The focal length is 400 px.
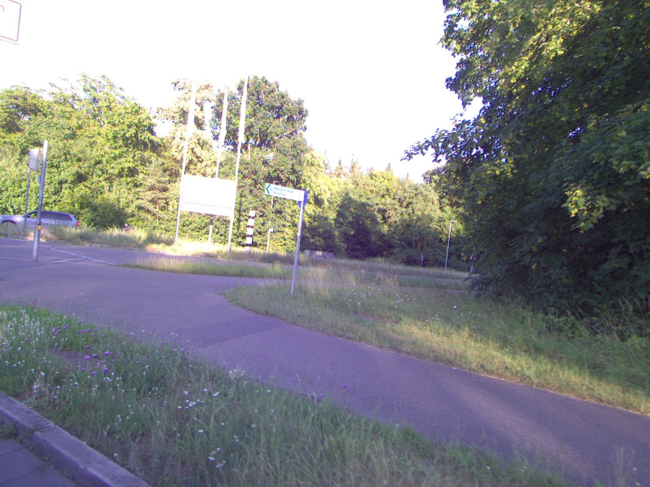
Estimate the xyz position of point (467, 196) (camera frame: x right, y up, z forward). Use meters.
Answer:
(3.20, 1.01, 9.28)

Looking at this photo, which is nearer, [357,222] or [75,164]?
[75,164]

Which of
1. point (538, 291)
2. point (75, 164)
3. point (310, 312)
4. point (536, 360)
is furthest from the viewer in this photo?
point (75, 164)

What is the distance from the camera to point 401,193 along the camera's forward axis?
2613 inches

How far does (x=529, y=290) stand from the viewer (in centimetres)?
1120

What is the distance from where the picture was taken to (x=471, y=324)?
29.3 ft

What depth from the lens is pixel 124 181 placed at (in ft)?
158

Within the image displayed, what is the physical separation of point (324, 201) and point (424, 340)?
5470 centimetres

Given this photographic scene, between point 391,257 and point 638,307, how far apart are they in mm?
56735

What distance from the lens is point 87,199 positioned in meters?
41.3

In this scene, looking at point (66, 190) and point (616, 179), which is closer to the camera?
point (616, 179)

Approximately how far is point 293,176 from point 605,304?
4603 cm

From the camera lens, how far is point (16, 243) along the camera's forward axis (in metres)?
16.3

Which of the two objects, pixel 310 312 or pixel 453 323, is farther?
pixel 453 323

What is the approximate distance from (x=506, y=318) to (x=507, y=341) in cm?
199

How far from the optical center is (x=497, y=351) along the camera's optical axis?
6.63 meters

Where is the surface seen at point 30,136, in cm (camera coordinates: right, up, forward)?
(-3270, 1143, 4298)

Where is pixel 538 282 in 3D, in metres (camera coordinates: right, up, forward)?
(4.92, -0.87, 9.53)

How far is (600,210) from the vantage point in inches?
258

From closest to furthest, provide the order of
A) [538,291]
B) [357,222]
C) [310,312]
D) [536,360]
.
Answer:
[536,360]
[310,312]
[538,291]
[357,222]

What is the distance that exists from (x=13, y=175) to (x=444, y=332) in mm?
43924

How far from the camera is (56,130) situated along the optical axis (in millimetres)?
46073

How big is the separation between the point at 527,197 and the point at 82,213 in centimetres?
4118
